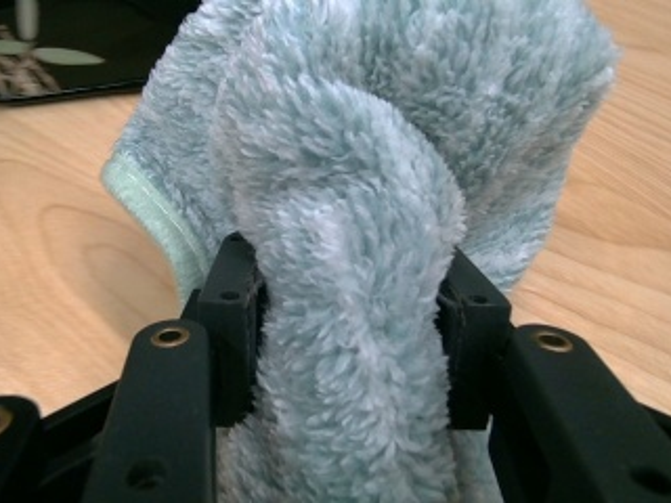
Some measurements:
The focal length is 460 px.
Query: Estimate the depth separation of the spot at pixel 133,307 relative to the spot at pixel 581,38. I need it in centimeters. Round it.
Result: 4 centimeters
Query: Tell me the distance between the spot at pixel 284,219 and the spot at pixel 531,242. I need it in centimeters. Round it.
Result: 6 centimeters
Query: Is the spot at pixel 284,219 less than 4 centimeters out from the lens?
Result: Nope
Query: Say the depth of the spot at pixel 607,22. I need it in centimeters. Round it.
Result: 22 centimeters
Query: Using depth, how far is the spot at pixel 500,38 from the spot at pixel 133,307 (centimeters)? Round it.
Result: 11 centimeters
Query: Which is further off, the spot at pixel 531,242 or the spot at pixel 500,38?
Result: The spot at pixel 531,242
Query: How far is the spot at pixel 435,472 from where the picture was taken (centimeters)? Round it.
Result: 8 centimeters
